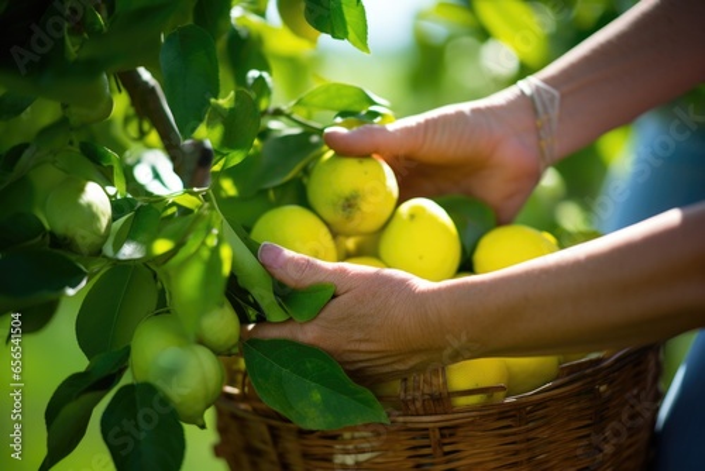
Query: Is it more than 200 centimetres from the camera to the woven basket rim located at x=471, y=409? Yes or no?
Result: no
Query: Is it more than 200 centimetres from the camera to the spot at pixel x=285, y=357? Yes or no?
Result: no
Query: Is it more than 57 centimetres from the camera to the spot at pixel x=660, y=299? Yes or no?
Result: yes
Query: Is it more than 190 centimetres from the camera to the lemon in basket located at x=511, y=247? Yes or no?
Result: no
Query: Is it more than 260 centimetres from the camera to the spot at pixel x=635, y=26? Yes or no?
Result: no
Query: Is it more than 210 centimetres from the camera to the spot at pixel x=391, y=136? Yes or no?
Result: no
